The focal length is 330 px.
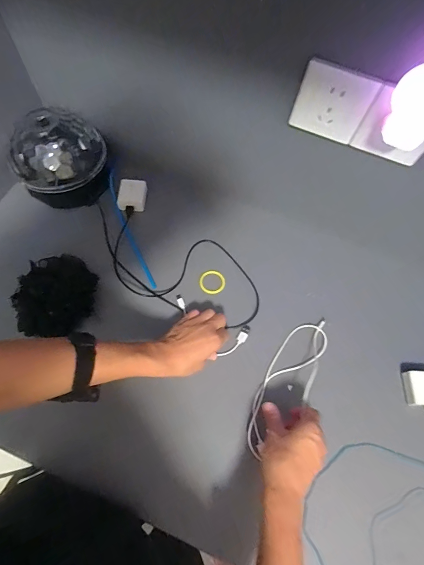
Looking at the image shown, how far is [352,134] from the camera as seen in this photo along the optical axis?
41.8 cm

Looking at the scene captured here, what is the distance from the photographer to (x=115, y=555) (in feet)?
1.280

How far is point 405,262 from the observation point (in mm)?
615

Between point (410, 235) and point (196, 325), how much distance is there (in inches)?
16.96

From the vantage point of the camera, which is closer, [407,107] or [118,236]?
[407,107]

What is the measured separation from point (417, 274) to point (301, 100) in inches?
15.93

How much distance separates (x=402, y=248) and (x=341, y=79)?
1.185ft

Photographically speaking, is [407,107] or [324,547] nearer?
[407,107]

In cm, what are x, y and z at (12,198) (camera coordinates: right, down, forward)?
(-35.5, -14.9, 58.0)

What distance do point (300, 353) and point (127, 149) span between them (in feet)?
1.506

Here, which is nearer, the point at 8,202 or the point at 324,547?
the point at 324,547

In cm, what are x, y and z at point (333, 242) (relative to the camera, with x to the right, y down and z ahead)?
(23.6, -7.7, 63.3)

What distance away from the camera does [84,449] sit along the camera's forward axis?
469 millimetres

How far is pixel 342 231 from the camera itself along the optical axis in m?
0.622

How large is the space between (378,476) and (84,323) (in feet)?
1.572

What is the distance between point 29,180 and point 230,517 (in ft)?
1.921

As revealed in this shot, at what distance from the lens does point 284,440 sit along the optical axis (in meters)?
0.378

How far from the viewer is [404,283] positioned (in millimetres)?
624

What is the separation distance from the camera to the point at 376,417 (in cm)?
59.8

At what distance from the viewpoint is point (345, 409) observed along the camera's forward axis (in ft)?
2.050

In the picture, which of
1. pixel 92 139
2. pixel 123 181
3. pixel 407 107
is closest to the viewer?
pixel 407 107

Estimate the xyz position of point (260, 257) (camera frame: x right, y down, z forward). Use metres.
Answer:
(0.097, -0.050, 0.661)

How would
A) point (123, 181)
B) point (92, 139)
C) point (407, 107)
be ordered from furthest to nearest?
point (123, 181) > point (92, 139) > point (407, 107)
